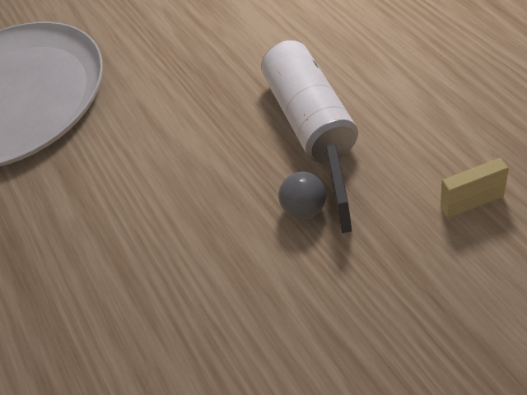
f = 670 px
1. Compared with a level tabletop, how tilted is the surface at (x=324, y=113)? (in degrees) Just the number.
2
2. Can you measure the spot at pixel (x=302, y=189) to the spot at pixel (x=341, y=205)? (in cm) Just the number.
3.9
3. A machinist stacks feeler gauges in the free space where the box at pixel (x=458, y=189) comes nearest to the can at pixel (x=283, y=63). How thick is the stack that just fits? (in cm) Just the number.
9.9
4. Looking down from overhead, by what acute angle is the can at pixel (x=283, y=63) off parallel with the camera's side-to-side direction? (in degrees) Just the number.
70
